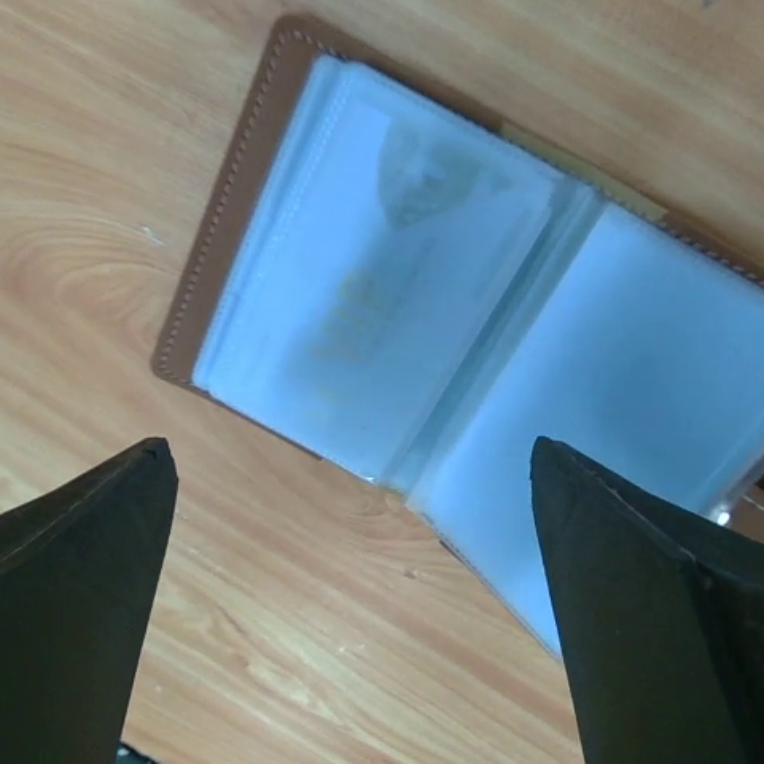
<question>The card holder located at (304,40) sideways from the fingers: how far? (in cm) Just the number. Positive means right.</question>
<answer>-0.5</answer>
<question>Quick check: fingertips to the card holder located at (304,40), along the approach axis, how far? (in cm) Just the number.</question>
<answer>8.4</answer>
